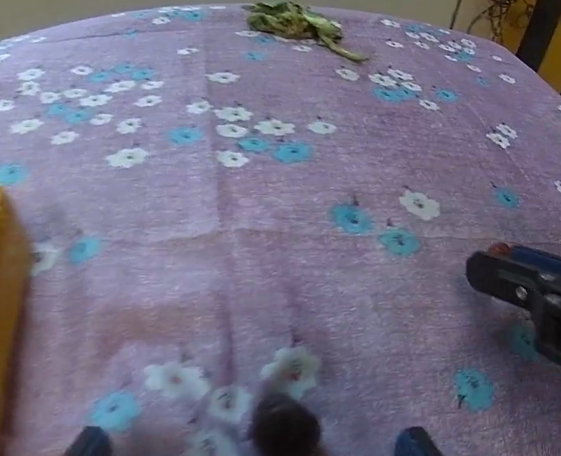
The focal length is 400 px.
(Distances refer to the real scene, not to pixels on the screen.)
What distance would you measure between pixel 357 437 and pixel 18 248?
17.9 cm

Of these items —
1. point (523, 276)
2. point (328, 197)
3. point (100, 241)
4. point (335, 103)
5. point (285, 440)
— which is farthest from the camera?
point (335, 103)

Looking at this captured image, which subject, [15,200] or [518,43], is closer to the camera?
[15,200]

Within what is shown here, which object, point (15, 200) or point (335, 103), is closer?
point (15, 200)

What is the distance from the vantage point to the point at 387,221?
22.7 cm

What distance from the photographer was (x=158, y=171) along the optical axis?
0.237 m

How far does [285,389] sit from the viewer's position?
0.152m

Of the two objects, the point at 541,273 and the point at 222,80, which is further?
the point at 222,80

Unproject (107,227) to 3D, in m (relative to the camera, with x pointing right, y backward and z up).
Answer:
(-0.092, -0.202, 0.003)

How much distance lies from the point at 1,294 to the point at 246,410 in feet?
0.388

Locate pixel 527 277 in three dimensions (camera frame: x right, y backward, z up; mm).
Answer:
(103, -145, -15)

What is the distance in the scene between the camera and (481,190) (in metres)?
0.267

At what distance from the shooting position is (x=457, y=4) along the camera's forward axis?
1.136m

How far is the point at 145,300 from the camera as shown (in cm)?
17.2

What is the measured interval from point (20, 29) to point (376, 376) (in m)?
1.240

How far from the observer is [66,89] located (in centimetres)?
31.1

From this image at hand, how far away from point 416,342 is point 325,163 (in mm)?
129

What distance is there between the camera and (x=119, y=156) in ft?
0.809

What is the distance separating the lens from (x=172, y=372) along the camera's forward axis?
150 millimetres

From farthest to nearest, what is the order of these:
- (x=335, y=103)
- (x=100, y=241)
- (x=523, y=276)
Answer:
(x=335, y=103)
(x=100, y=241)
(x=523, y=276)

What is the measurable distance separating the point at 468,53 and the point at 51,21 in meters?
1.031

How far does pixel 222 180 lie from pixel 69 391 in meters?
0.143

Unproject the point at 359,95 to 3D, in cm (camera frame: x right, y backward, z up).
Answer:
(6.8, -33.4, 11.7)
